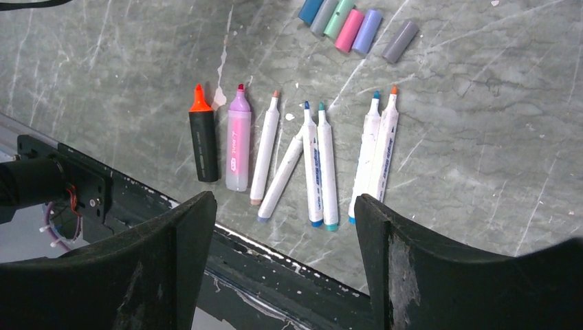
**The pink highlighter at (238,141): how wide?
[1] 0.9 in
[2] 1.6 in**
1

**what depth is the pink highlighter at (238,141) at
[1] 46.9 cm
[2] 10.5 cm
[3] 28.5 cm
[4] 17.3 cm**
3

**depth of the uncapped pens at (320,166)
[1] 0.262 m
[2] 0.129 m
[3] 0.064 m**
1

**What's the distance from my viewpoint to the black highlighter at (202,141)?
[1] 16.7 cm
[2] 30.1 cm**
2

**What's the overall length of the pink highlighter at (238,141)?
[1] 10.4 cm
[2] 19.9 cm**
1

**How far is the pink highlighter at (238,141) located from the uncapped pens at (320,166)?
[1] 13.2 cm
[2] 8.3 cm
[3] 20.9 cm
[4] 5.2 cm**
2

